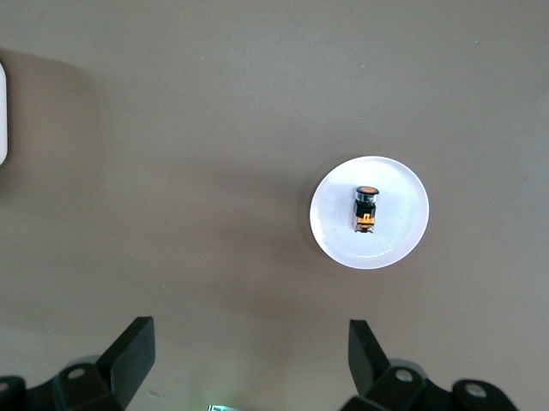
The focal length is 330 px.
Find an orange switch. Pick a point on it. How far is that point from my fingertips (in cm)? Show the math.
Where the fingertips would meet: pixel (254, 327), depth: about 16.4 cm
Orange switch: pixel (366, 208), depth: about 50.3 cm
Ahead = object depth - fingertip depth = 50.3 - 16.4 = 33.9 cm
Right of the fingertips: about 14.7 cm
Down from the fingertips: about -5.7 cm
Distance = sqrt(ahead^2 + right^2 + down^2) = sqrt(33.9^2 + 14.7^2 + (-5.7)^2) = 37.4 cm
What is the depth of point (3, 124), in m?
0.520
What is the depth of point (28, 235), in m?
0.585
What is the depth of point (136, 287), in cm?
59.8
